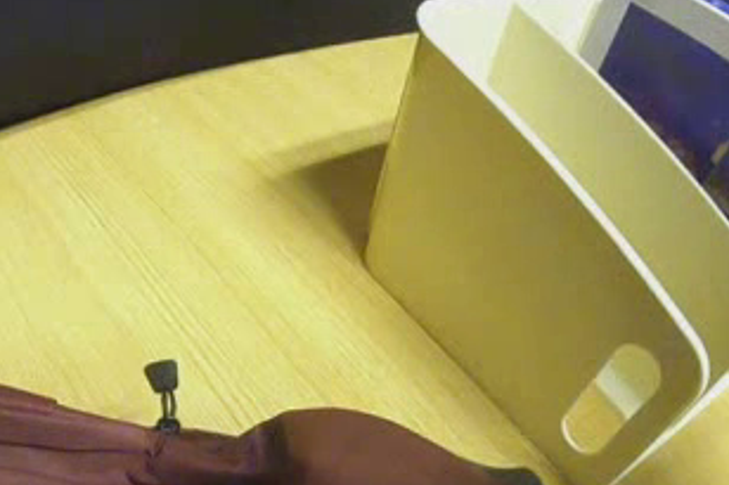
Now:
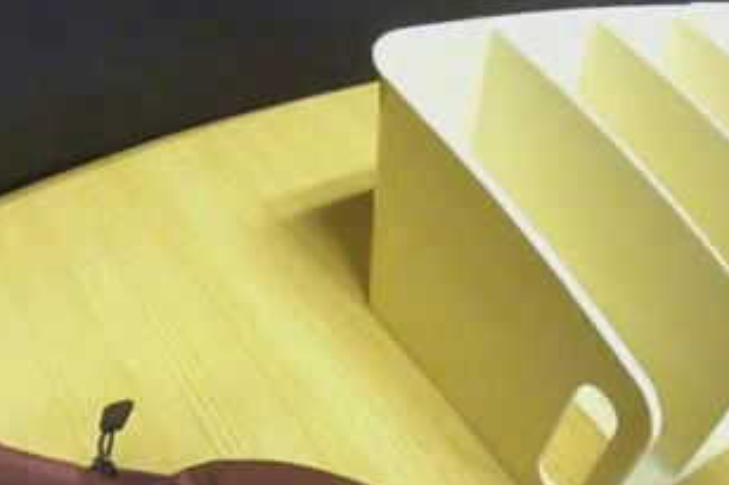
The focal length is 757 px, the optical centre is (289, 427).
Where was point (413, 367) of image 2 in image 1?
[411, 325]
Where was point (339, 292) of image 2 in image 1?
[332, 250]
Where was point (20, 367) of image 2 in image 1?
[1, 326]
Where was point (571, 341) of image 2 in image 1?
[608, 295]
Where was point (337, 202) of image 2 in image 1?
[321, 162]
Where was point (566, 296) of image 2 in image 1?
[612, 251]
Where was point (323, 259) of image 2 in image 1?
[311, 217]
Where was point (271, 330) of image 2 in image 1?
[267, 286]
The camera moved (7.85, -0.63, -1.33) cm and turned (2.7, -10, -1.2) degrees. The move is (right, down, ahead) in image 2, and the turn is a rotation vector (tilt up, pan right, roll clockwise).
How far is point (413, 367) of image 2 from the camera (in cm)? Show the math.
Same point in image 1: (411, 325)
Lens distortion: too large to triangulate
Depth by eye: about 44.6 cm
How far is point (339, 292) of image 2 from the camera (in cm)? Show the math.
Same point in image 1: (332, 250)
Lens distortion: too large to triangulate
Depth by eye: about 47.7 cm
